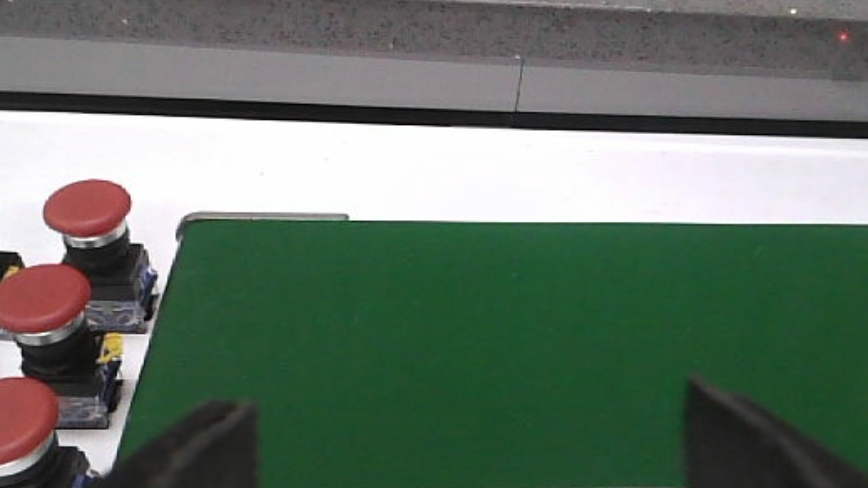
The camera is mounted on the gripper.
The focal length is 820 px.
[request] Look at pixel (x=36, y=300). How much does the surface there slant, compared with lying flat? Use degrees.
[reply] 2 degrees
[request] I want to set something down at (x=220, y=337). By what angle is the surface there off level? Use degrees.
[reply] 2 degrees
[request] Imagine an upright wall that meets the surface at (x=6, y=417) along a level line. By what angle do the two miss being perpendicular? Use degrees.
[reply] 2 degrees
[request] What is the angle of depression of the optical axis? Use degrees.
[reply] 42 degrees
